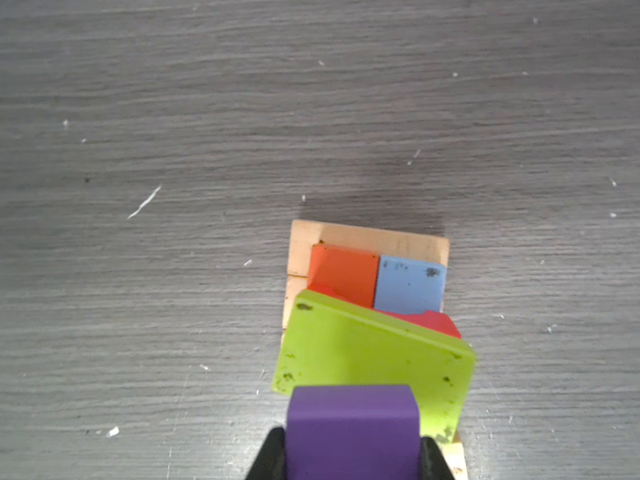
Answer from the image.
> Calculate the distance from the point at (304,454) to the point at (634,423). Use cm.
18.6 cm
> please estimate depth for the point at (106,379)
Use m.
0.221 m
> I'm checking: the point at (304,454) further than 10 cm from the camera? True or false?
False
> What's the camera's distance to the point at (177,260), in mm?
210 mm
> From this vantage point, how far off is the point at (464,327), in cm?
18.5 cm
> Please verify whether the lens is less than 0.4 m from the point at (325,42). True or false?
True
